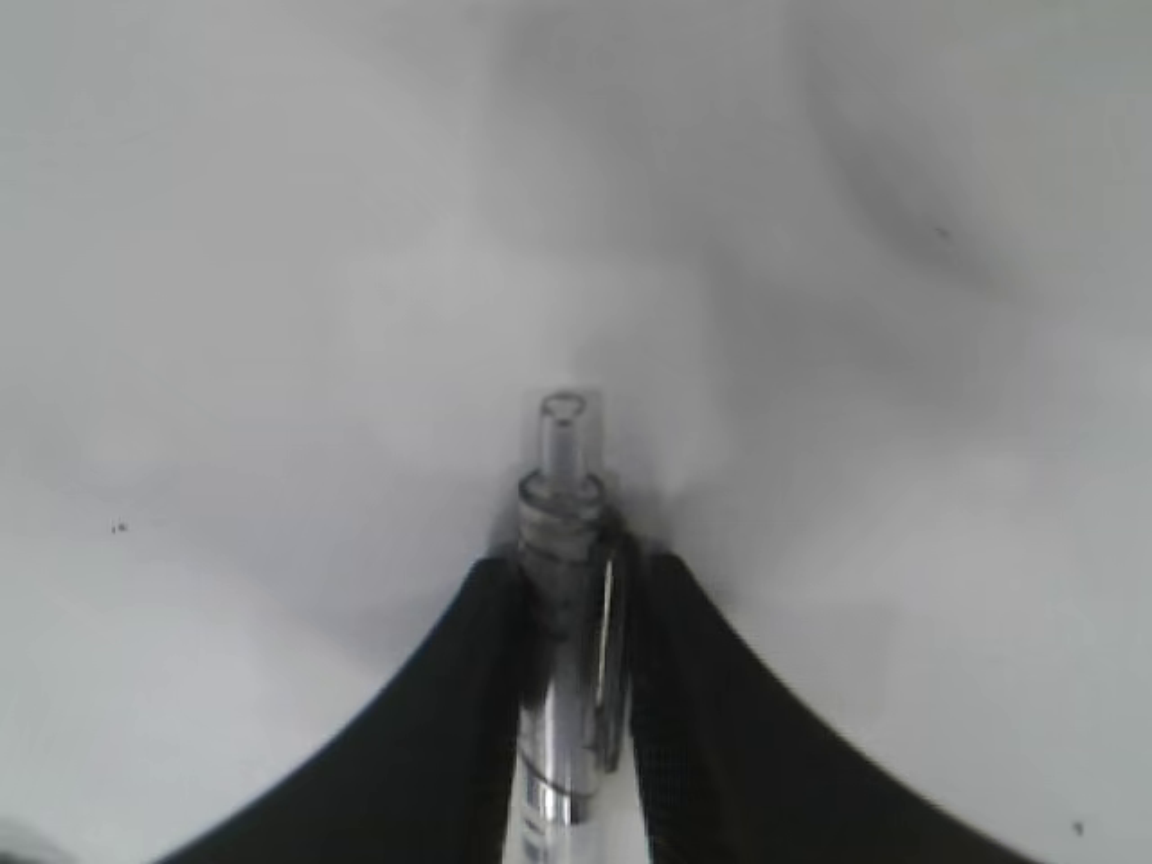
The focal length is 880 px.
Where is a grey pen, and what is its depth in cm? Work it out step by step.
Location: (569, 557)
Edge pixels: (532, 628), (624, 627)
Span in pixels = √((624 - 532)² + (628 - 627)²) = 92 px
Real span ≈ 1.2 cm
Distance from the camera = focal length × real span / span in pixels = 880 × 1.2 / 92 = 11.5 cm
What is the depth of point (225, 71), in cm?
9.5
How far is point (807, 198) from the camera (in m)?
0.099
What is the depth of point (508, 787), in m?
0.103
